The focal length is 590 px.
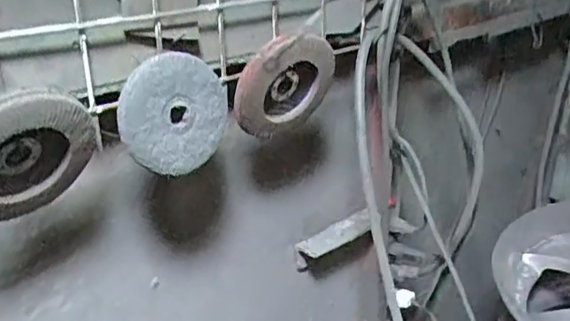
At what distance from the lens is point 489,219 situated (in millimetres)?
1178

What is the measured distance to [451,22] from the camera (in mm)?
708

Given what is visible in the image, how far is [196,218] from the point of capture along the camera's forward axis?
1.806 ft

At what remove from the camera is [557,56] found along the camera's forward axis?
95.2cm

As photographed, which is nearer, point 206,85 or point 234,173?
point 206,85

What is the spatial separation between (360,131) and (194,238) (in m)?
0.187

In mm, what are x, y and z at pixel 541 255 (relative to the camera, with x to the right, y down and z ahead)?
(354, 131, 806)

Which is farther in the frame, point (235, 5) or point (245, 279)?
point (245, 279)

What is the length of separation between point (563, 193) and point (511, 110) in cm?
19.8

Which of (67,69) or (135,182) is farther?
(135,182)

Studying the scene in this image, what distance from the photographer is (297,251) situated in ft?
2.112

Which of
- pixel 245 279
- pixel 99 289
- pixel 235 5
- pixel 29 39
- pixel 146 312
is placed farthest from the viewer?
pixel 245 279

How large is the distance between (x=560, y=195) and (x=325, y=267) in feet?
1.947

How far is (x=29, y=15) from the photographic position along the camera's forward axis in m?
0.368

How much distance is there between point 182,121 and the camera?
1.400 ft

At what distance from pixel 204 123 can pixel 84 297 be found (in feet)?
0.619

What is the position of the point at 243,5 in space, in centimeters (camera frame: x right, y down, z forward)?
(-3.2, -12.0, 45.6)

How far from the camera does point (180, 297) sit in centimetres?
57.3

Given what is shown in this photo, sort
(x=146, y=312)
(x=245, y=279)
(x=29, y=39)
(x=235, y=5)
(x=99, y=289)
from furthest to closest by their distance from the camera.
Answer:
(x=245, y=279) > (x=146, y=312) > (x=99, y=289) > (x=235, y=5) > (x=29, y=39)

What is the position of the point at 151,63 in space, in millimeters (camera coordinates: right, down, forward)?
(-91, -67, 406)

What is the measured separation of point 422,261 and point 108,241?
401mm

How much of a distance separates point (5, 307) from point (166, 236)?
0.144 metres

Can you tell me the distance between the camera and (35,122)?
342mm
